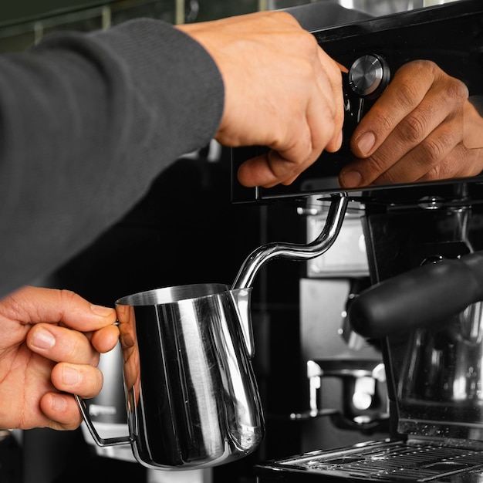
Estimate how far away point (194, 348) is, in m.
0.873
